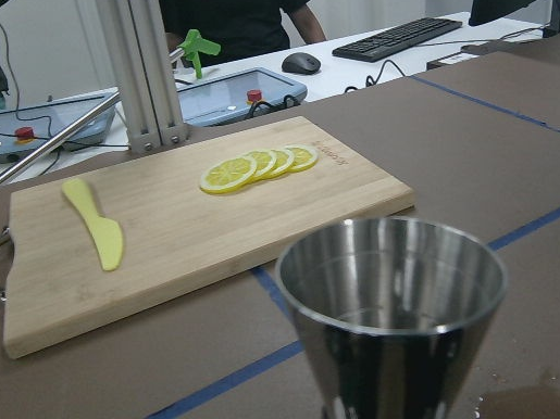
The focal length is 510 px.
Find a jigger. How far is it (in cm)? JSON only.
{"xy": [392, 299], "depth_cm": 16.4}
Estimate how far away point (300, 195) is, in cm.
46.8
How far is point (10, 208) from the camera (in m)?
0.48
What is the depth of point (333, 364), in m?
0.12
